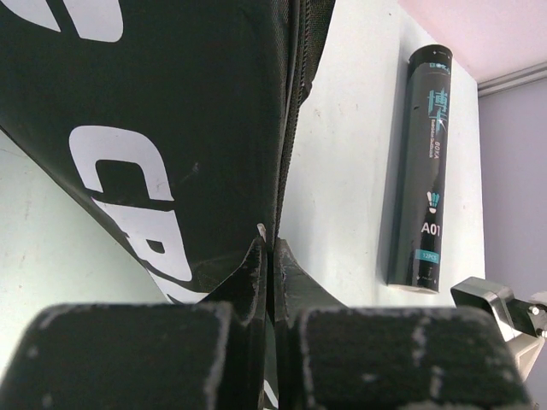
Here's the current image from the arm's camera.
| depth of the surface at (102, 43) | 146 millimeters |
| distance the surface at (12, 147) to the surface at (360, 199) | 375 millimeters |
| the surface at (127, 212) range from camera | 200 millimeters |
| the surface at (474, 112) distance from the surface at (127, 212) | 819 millimeters |
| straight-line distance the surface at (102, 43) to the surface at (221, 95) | 57 millimeters |
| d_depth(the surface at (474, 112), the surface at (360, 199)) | 310 millimeters |
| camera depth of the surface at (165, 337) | 33 millimeters |
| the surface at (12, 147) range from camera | 215 millimeters |
